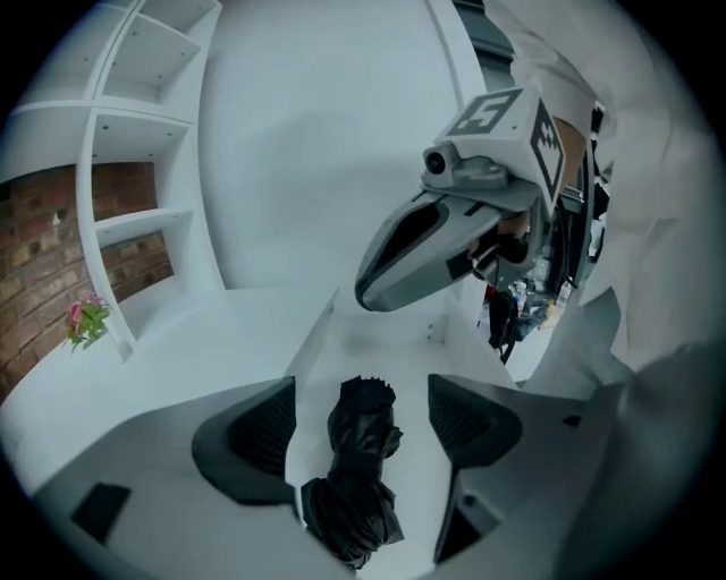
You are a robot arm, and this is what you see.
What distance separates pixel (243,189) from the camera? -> Approximately 48.3 centimetres.
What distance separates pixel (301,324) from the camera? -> Approximately 28.3 centimetres.
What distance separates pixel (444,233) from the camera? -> Approximately 12.3 centimetres.
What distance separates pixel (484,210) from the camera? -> Approximately 11.2 centimetres.
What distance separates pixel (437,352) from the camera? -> Approximately 33.6 centimetres.
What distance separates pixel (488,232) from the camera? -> Approximately 11.5 centimetres.
